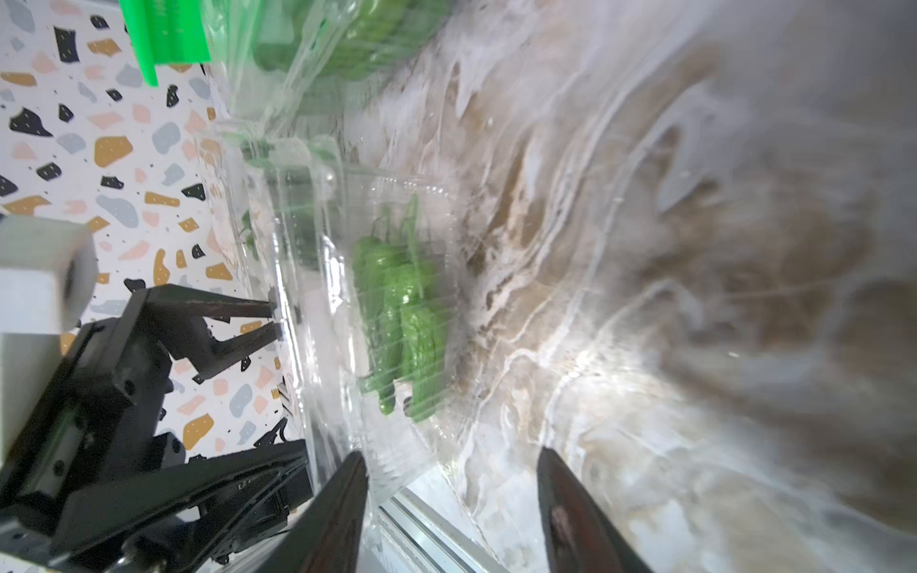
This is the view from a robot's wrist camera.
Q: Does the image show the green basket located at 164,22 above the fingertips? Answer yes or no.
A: Yes.
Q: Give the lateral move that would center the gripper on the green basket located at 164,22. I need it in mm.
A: About 233 millimeters to the left, I think.
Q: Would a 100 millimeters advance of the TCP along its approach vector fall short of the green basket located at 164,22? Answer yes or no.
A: yes
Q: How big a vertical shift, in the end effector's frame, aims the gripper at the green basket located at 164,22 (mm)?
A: 148 millimeters up relative to the gripper axis.
